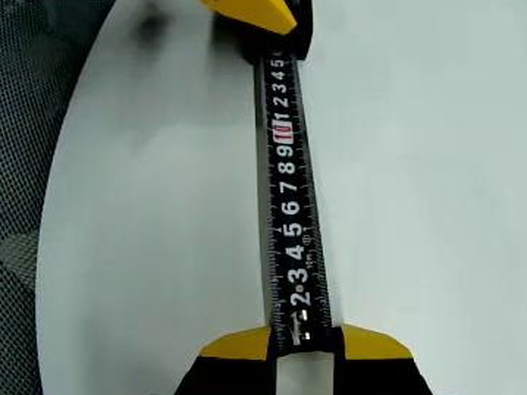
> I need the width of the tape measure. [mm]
About 23mm, judging by the image.
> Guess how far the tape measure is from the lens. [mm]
The tape measure sits about 108mm away.
